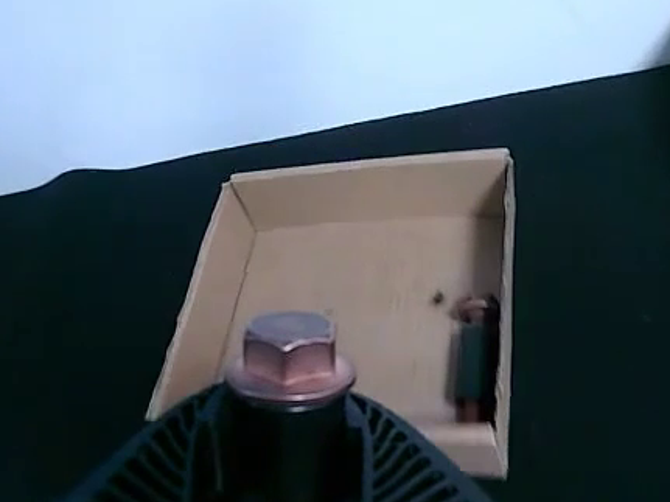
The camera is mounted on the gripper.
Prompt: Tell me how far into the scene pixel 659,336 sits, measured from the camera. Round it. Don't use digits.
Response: thirty-one centimetres

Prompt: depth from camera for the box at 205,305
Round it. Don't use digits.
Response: thirty-six centimetres

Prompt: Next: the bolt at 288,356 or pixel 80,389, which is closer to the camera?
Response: the bolt at 288,356

